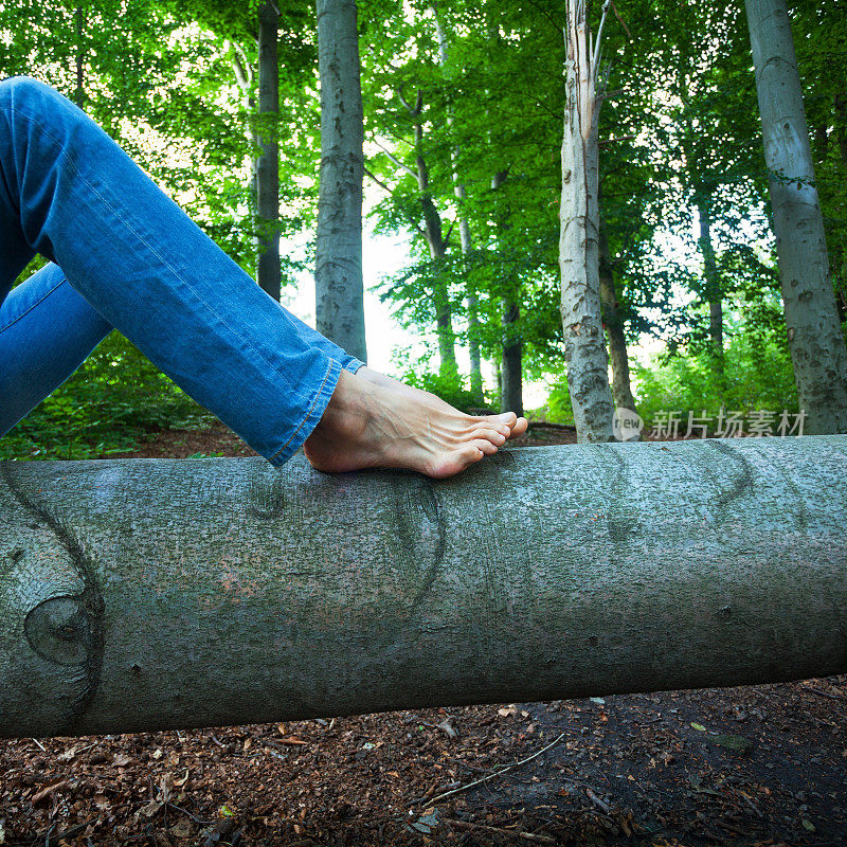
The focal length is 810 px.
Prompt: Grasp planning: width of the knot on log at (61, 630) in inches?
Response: 3.4 inches.

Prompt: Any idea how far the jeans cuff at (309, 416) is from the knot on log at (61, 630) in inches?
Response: 14.9 inches.

